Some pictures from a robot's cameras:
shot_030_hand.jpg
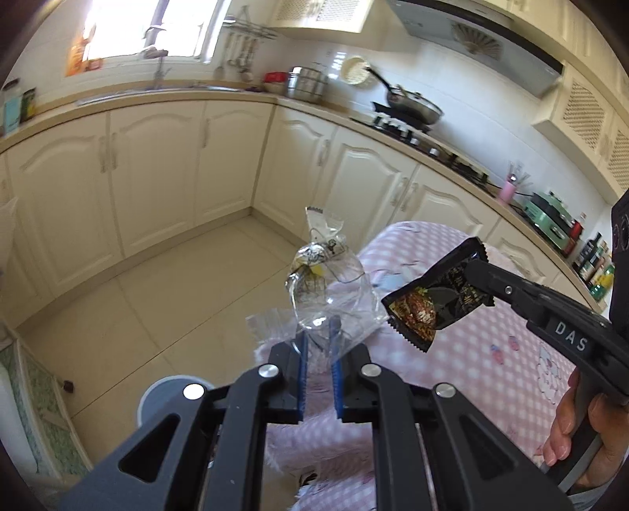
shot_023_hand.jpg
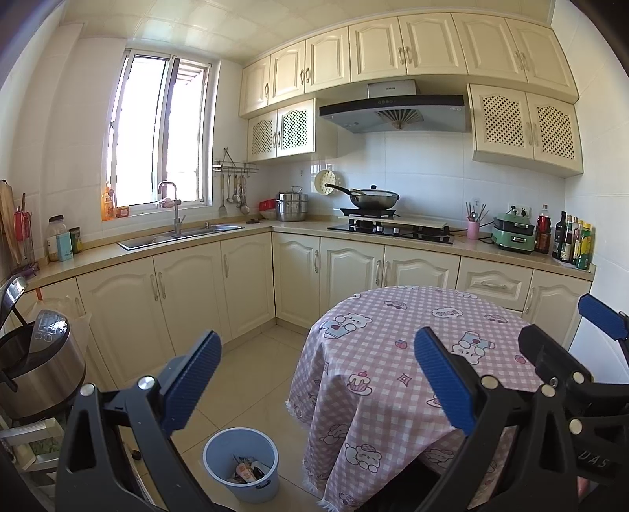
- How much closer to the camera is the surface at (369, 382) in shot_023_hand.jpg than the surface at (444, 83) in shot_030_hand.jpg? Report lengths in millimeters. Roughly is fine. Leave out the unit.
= 657
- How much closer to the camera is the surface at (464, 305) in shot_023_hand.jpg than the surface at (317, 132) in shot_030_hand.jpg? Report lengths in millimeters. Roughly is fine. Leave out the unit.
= 441
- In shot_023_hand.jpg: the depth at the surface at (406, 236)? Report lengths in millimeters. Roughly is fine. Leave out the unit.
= 1278
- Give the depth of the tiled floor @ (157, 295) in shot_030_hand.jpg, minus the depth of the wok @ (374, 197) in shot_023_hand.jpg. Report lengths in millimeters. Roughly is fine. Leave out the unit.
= -542
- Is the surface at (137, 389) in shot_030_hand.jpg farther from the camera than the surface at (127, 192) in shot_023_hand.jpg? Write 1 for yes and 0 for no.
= 0
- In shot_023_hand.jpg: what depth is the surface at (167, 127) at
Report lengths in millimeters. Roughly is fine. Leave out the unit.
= 1402
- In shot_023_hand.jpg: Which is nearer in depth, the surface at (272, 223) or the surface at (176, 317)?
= surface at (176, 317)
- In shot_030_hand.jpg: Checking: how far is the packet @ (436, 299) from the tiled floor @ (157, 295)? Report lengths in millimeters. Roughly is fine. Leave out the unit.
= 1086
